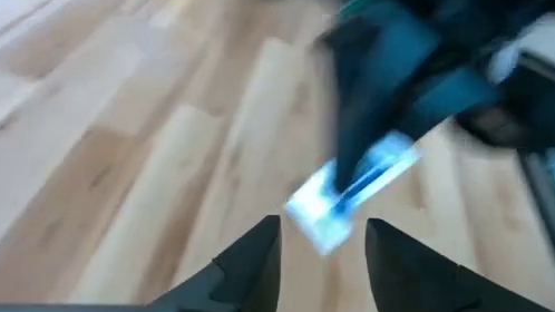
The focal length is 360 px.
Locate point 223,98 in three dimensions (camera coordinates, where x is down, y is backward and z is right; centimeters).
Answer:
(-4.8, -31.0, -4.5)

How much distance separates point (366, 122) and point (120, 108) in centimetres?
19.2

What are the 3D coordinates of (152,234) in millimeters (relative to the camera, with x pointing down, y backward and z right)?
(46, -214, -73)

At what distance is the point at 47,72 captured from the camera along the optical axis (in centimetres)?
26.9

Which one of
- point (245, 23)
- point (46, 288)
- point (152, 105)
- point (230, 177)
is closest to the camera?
point (46, 288)

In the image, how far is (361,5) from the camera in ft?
0.48

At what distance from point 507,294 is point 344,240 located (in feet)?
0.65

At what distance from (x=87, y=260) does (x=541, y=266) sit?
0.35m

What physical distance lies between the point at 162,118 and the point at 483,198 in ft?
0.98

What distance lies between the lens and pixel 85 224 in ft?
0.68

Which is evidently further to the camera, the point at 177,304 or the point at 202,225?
the point at 202,225

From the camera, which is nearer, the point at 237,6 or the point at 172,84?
the point at 172,84

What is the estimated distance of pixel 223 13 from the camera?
398mm

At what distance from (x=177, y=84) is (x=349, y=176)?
0.20 meters

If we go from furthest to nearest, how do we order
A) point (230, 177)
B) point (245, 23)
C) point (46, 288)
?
1. point (245, 23)
2. point (230, 177)
3. point (46, 288)

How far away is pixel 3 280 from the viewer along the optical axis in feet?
0.58

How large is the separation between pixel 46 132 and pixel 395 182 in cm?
26.3

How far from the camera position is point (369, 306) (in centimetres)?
22.6

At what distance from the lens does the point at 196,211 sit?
233mm

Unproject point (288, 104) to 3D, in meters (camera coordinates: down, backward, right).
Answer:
(-0.047, -0.334, 0.010)

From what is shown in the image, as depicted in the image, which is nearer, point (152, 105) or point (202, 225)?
point (202, 225)

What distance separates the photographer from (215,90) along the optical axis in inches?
12.34

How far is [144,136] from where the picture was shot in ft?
0.85
